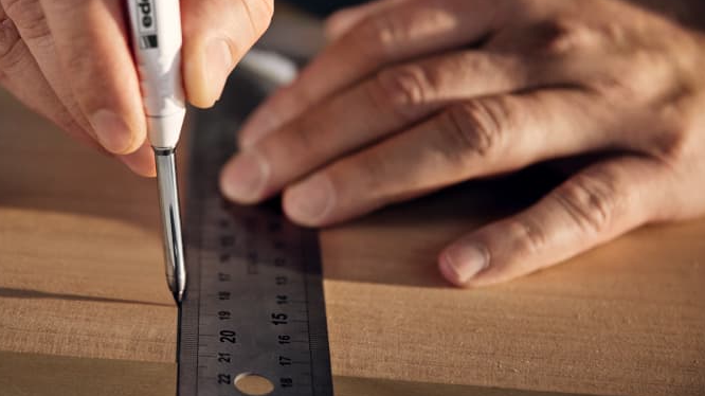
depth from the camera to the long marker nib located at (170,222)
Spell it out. three hundred eighteen millimetres
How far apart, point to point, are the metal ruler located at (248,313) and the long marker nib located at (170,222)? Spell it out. thirty-five millimetres
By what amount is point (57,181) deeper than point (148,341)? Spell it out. seventy-four millimetres
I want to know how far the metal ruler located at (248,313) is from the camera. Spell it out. three hundred twenty-eight millimetres
